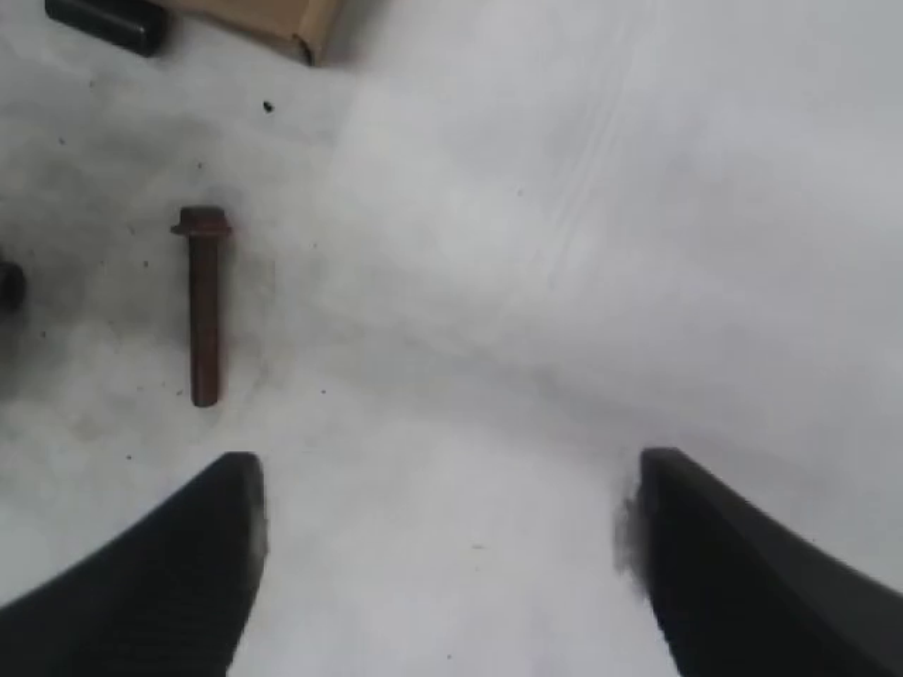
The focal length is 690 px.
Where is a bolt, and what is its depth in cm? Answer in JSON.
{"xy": [205, 226], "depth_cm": 24.3}
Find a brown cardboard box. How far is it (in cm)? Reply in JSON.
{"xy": [297, 24], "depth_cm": 21.2}
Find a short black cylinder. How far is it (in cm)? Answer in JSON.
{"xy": [133, 24], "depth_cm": 22.9}
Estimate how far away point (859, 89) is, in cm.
26.9
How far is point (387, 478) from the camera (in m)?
0.272
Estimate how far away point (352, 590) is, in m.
0.276
